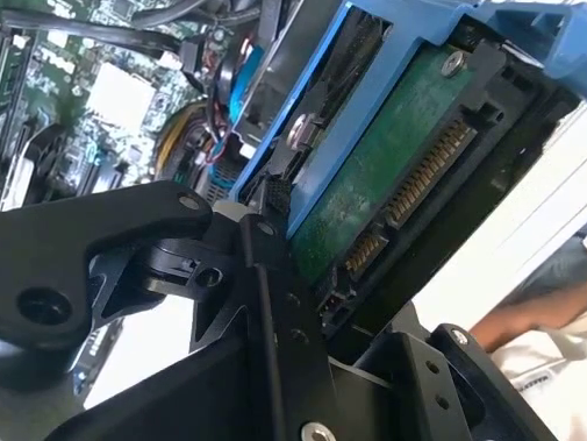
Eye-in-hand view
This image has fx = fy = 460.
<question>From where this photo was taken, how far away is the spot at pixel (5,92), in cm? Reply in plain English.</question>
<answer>The camera sees the spot at pixel (5,92) at a depth of 36.4 cm.</answer>
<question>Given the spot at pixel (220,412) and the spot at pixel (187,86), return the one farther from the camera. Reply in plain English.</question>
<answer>Of the pair the spot at pixel (220,412) and the spot at pixel (187,86), the one farther out is the spot at pixel (187,86).</answer>
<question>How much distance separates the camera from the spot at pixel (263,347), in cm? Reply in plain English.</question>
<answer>The z-distance from the camera to the spot at pixel (263,347) is 7.6 cm.</answer>
